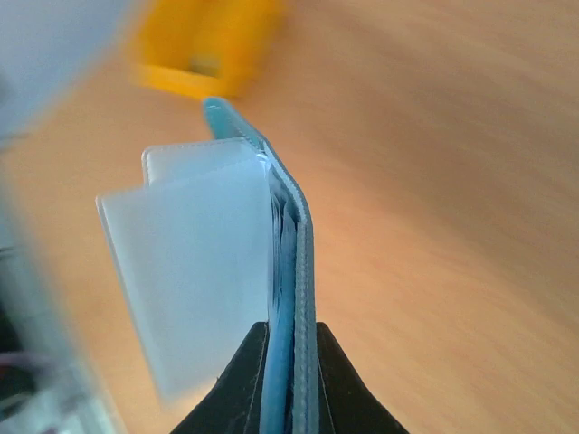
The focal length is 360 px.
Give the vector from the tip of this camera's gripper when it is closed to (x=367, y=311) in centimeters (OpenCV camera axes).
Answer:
(7.1, 5.2, 22.0)

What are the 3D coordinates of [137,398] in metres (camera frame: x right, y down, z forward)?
(-0.149, 0.183, 0.349)

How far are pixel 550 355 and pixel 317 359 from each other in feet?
0.972

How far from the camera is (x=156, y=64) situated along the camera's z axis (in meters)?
0.442

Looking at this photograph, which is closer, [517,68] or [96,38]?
[517,68]

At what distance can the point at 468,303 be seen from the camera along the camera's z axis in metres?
0.296

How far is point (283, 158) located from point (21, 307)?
1.162 feet

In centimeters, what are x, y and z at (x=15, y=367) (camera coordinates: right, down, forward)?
(-30.3, 17.1, 39.3)

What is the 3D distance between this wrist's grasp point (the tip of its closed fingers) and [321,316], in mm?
239

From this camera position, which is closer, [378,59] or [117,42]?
[378,59]

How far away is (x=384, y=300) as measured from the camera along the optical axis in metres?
0.313

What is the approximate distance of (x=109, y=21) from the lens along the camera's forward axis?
1.812 feet

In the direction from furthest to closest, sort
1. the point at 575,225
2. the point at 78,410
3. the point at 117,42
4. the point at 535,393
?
the point at 117,42, the point at 78,410, the point at 575,225, the point at 535,393

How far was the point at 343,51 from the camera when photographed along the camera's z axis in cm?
38.7

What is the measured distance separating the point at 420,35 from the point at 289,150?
181 millimetres

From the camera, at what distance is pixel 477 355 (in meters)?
0.285

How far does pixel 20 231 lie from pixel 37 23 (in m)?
0.301

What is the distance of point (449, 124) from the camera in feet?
1.108

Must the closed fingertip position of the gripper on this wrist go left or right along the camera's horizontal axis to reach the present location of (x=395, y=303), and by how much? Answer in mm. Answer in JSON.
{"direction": "right", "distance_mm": 95}

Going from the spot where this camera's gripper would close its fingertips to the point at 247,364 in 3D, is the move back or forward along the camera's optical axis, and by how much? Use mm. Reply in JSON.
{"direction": "back", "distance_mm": 28}

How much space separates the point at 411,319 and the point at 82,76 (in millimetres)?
509

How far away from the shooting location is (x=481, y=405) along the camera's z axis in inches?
10.87

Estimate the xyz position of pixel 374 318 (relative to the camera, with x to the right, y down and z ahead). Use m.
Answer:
(0.077, 0.092, 0.312)

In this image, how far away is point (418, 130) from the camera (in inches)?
13.53

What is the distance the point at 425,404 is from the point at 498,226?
0.161 metres

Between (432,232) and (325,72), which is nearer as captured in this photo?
(432,232)

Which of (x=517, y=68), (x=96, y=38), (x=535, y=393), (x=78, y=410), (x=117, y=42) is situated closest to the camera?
(x=535, y=393)
